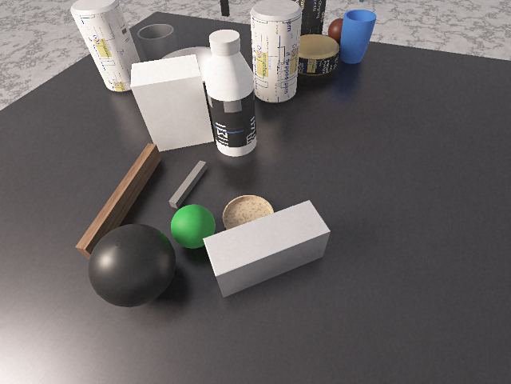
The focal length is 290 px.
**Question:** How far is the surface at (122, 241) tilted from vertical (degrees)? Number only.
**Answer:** 82

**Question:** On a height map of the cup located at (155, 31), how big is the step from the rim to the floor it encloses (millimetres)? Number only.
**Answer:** 49

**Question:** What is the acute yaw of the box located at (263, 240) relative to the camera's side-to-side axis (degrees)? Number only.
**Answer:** 22

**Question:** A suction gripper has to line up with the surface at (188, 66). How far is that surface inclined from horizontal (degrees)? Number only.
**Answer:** 0

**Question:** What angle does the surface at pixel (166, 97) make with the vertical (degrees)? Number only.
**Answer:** 0

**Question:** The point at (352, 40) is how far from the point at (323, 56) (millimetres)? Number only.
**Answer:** 61

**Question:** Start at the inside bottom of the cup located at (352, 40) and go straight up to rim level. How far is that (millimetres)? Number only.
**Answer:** 63

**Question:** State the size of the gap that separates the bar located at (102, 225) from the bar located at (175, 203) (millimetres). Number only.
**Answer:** 45

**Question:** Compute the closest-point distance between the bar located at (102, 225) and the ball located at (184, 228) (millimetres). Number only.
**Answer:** 68

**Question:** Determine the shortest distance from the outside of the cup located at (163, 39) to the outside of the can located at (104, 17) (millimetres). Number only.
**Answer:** 17

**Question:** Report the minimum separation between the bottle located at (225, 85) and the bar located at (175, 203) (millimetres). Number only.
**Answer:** 31

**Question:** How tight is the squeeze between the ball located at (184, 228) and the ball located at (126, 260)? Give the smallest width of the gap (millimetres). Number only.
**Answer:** 8

